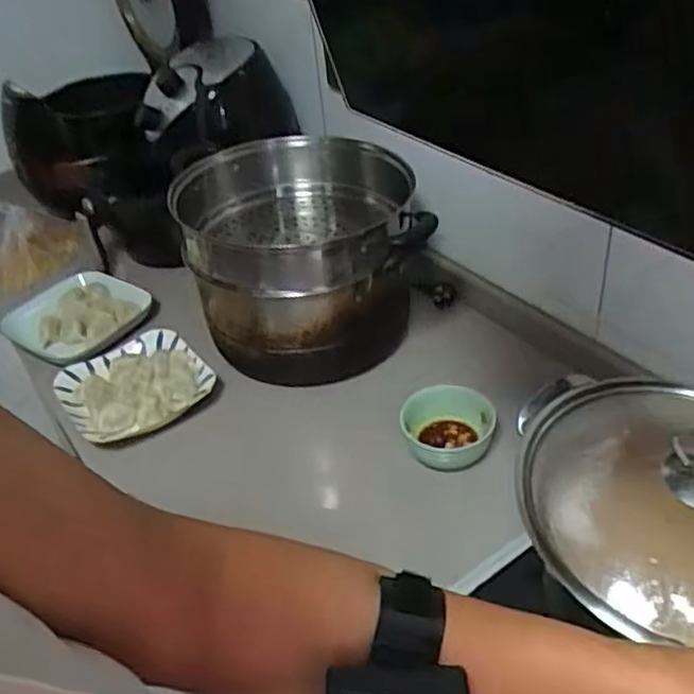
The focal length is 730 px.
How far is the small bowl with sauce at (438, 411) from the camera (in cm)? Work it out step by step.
Edges: (399, 424), (497, 424)
Physical size ≈ 11.4 cm
Size in the image = 497 − 399 = 98 px
Depth = focal length × physical size / size in the image = 730 × 11.4 / 98 = 84.9 cm
